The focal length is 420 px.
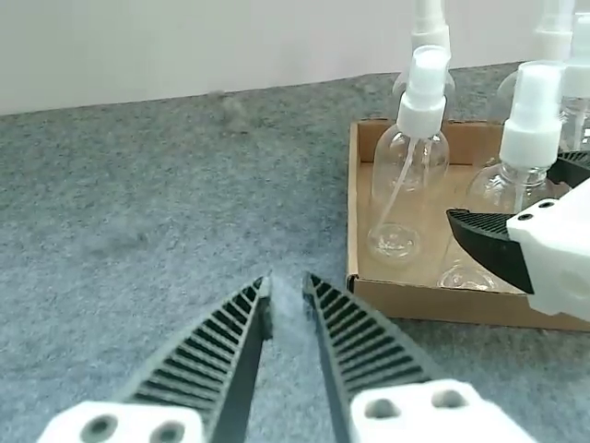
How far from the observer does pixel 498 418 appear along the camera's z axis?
0.071m

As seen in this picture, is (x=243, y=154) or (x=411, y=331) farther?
(x=243, y=154)

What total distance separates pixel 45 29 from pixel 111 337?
0.978 ft

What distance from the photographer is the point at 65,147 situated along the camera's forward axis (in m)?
0.386

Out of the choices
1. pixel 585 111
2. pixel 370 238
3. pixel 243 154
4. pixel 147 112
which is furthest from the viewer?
pixel 147 112

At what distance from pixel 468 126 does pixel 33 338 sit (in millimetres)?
334

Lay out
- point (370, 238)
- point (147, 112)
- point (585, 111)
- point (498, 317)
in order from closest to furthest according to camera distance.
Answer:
point (585, 111) → point (498, 317) → point (370, 238) → point (147, 112)

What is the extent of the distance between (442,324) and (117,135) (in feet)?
1.073

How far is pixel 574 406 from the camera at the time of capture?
0.217 metres

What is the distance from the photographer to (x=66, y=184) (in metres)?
0.352

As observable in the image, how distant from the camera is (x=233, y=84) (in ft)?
1.428

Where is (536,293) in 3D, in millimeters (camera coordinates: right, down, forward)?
(91, 27, 157)

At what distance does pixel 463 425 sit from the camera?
70mm

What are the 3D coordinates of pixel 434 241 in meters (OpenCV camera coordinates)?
(0.099, 0.014, 0.294)

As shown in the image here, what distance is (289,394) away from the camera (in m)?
0.228

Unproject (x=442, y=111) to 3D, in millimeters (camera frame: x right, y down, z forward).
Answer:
(73, -54, 207)

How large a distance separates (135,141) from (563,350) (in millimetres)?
367

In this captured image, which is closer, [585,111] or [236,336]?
[236,336]

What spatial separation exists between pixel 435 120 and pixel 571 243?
0.306 ft

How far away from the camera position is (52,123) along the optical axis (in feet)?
1.357

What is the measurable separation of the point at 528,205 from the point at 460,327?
90 mm

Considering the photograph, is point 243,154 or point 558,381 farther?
point 243,154

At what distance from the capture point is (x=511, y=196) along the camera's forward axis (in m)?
0.195
